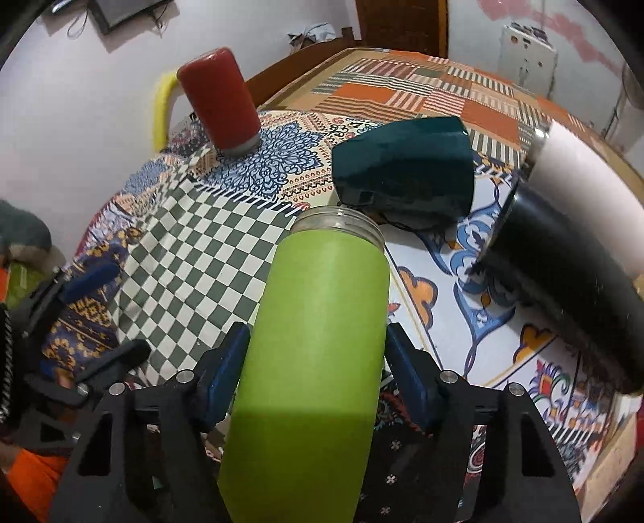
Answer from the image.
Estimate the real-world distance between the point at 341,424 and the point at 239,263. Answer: 14.1 centimetres
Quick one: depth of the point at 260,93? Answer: 65.0 centimetres
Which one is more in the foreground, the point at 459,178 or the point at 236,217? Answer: the point at 459,178
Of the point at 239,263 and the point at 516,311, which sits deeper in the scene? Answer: the point at 239,263
